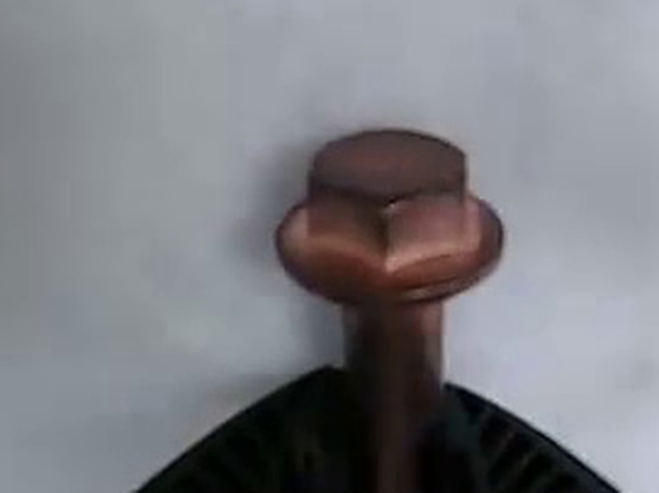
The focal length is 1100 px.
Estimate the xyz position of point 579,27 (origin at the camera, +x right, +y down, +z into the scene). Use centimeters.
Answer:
(2.4, -2.1, 10.3)

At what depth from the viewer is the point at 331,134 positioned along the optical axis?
11.3 centimetres

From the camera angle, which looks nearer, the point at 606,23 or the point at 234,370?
the point at 606,23

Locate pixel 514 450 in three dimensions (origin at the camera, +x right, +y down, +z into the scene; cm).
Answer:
(2.0, 2.2, 11.6)

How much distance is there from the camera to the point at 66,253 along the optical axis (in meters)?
0.12

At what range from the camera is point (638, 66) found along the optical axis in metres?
0.10

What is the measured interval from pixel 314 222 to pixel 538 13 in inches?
1.18

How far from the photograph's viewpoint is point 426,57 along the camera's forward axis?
0.11 m

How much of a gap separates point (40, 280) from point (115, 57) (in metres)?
0.03

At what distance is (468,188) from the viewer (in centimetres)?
11.2

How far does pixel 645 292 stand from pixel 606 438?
0.02 meters

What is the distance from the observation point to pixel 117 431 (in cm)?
13.6

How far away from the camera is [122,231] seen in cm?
12.1

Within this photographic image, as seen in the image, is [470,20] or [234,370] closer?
[470,20]

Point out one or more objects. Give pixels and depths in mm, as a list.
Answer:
- bolt (387, 316): 113 mm

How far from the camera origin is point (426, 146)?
0.11m

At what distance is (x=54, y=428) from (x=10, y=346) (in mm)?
12
